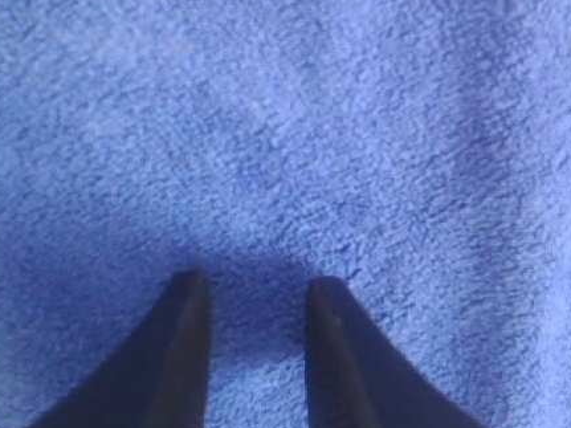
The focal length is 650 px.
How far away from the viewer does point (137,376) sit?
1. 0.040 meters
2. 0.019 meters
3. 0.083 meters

3. 0.083 meters

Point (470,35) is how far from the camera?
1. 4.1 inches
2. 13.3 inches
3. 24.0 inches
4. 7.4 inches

1. 4.1 inches

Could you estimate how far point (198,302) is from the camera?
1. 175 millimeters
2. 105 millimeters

2. 105 millimeters

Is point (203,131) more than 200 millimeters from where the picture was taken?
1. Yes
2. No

2. No

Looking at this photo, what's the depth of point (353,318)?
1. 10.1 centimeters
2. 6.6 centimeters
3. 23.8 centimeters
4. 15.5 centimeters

1. 10.1 centimeters

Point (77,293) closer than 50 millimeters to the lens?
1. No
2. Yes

1. No

